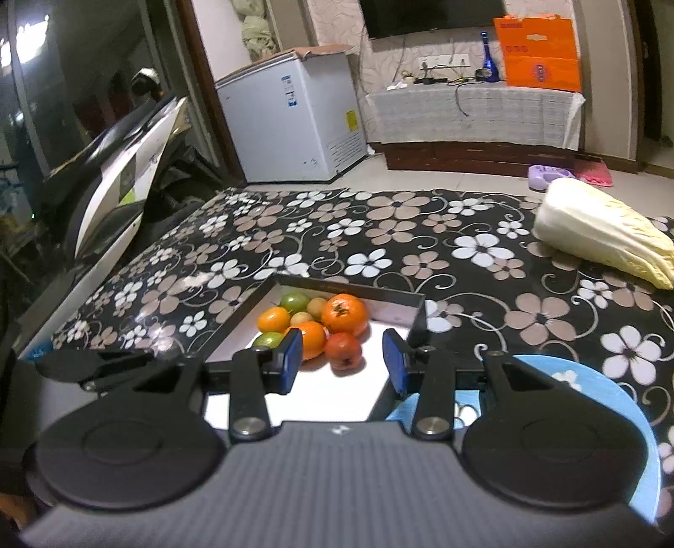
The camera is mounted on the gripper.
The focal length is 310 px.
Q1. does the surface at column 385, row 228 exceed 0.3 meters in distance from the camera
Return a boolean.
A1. true

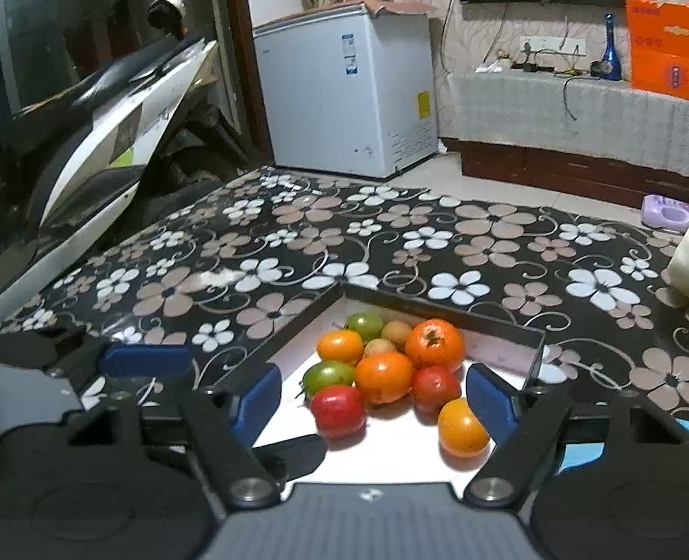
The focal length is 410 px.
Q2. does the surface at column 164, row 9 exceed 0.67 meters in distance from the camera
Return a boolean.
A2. true

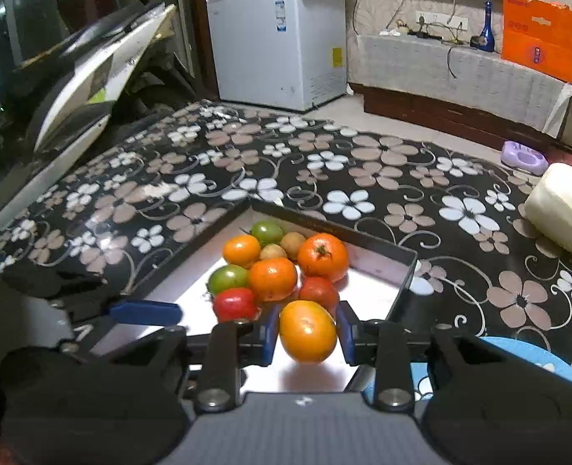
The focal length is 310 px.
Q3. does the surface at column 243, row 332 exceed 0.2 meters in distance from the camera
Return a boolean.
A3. false

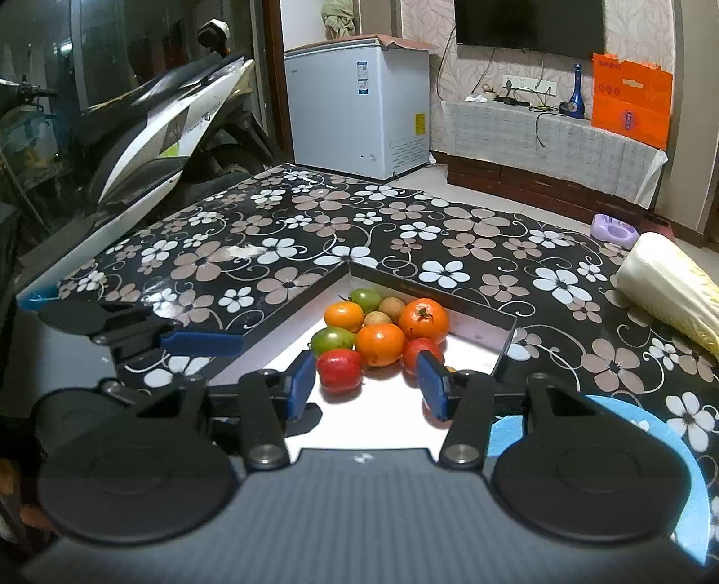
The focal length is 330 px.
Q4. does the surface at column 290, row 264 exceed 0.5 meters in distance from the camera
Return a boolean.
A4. false

